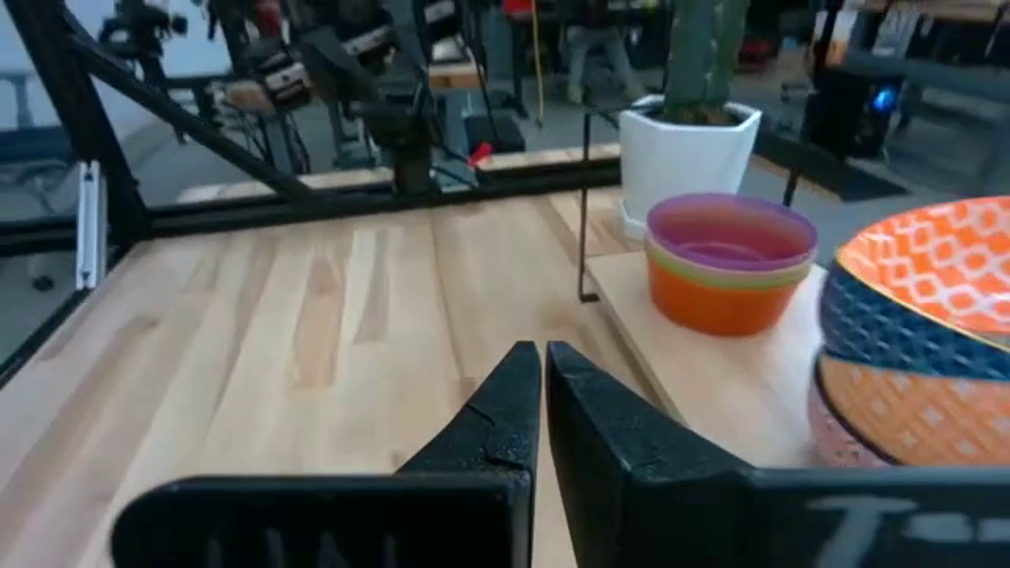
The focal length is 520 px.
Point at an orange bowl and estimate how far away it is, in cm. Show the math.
Position in the image: (714, 310)
Endpoints: (651, 289), (781, 313)
Size in the image = sqrt((781 - 651)^2 + (313 - 289)^2) = 132 px
Actual size: about 8.9 cm
Depth = focal length * actual size / size in the image = 520 * 8.9 / 132 = 35.1 cm
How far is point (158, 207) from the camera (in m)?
0.682
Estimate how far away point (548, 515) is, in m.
0.305
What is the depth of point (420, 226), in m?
0.648
